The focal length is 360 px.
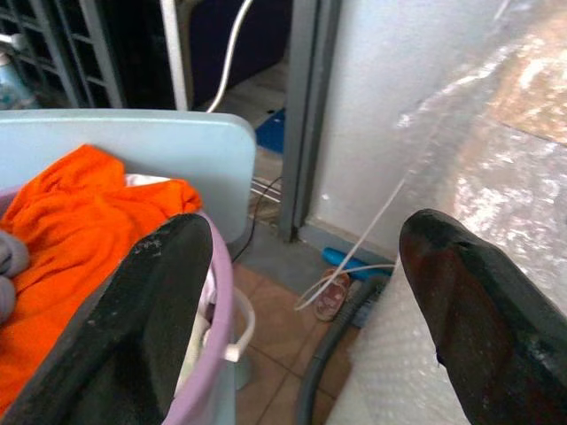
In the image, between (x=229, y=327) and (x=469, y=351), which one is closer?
(x=469, y=351)

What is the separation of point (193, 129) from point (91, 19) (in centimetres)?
81.7

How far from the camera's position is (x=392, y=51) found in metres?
0.67

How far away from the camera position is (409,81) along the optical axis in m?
0.68

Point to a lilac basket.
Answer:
[221, 302]

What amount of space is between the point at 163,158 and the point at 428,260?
1.098 feet

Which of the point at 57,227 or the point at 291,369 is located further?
the point at 291,369

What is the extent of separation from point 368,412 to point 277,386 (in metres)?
0.54

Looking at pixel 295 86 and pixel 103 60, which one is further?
pixel 103 60

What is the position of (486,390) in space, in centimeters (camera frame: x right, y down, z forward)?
(3.7, 3.3, 6.6)

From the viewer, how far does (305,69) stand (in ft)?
2.42

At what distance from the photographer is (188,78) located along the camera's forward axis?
1.09 meters

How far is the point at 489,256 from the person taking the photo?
7.1cm

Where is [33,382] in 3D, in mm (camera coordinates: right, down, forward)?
(-40, 27, 56)

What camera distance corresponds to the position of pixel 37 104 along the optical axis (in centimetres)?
113.0

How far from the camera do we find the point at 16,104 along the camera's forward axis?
3.548ft

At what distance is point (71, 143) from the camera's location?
1.149ft

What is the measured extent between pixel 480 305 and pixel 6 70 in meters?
1.37
